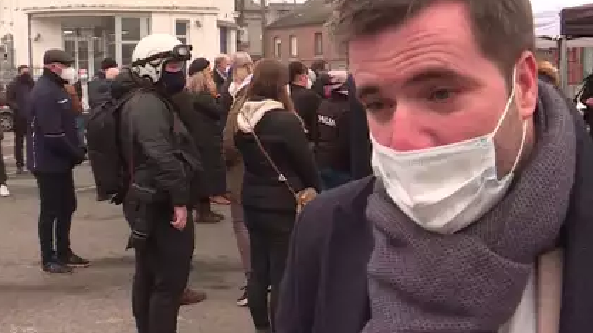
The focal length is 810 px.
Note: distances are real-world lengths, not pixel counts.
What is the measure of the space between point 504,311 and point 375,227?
28cm

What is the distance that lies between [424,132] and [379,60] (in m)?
0.15

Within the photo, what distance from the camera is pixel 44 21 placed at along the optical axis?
1472 inches

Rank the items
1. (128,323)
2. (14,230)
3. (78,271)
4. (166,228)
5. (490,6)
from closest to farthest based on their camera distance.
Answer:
1. (490,6)
2. (166,228)
3. (128,323)
4. (78,271)
5. (14,230)

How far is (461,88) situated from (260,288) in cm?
380

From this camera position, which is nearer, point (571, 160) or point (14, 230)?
point (571, 160)

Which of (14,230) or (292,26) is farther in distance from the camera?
(292,26)

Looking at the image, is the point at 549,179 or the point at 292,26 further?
the point at 292,26

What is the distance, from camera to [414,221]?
4.60 ft

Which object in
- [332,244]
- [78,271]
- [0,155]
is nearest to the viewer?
[332,244]

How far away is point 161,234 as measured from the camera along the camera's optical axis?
4.66m

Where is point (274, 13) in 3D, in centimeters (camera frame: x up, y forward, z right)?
(1338, 7055, -191)

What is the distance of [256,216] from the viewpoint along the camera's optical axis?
5023 mm

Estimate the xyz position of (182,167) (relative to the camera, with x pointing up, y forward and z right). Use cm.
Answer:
(-1, 470, -66)

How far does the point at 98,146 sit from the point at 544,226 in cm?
386

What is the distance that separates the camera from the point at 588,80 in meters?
10.4

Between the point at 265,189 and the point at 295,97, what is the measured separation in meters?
2.46

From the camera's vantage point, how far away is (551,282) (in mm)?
1315

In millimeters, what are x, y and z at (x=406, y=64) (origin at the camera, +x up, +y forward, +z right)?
(169, 1329, 182)

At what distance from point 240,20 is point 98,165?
3775 centimetres

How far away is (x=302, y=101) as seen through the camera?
726cm

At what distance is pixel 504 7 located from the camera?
4.30ft

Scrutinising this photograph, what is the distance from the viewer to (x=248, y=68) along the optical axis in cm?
828
